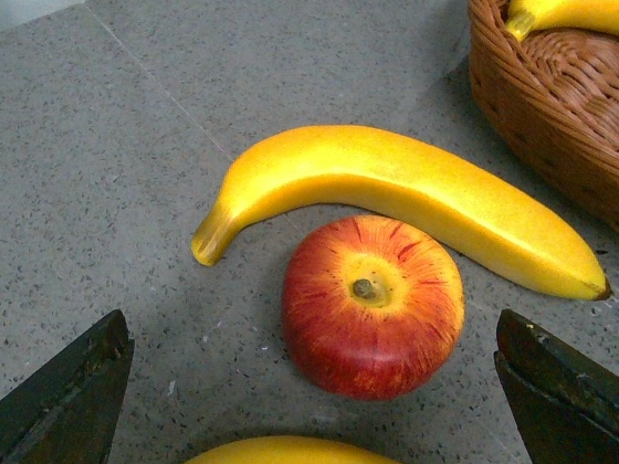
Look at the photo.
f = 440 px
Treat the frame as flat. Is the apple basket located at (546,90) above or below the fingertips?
above
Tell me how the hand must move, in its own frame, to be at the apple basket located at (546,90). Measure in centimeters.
12.5 cm right, then 2.1 cm up, then 13.4 cm forward
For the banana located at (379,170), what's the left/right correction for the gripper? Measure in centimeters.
4.7 cm right
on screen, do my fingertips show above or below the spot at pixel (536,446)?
above
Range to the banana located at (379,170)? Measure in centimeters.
~21.5 cm
